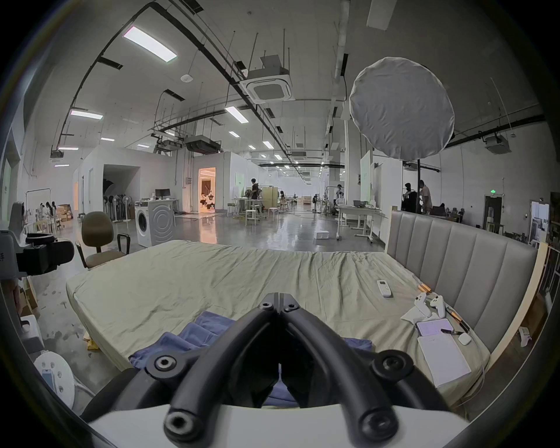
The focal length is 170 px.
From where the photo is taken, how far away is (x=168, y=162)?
659.5cm

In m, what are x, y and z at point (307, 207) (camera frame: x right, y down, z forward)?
(1.236, -0.744, 7.467)

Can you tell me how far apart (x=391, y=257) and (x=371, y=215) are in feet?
8.486

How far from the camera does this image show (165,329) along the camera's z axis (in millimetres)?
380

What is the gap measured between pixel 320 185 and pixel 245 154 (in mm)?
4192

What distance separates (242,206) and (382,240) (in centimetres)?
558.7

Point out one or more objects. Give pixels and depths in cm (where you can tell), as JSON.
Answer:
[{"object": "shirt", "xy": [193, 333], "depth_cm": 38.5}, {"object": "padded grey headboard", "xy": [454, 258]}, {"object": "remote", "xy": [383, 288], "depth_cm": 65.3}]

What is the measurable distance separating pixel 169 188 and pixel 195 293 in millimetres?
8328

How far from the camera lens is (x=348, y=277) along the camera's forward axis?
80.8 cm

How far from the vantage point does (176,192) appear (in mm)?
6916

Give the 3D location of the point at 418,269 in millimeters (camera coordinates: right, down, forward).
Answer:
(785, 259, 702)

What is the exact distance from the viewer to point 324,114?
644.0 cm

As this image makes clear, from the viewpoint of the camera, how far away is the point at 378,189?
3504 mm

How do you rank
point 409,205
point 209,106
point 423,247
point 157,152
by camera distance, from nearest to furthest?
point 423,247 < point 409,205 < point 209,106 < point 157,152

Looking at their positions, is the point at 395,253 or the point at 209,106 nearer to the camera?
the point at 395,253

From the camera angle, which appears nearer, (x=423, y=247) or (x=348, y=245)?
(x=423, y=247)

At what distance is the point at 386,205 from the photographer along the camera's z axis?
296.2cm

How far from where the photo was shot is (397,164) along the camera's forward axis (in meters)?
2.335
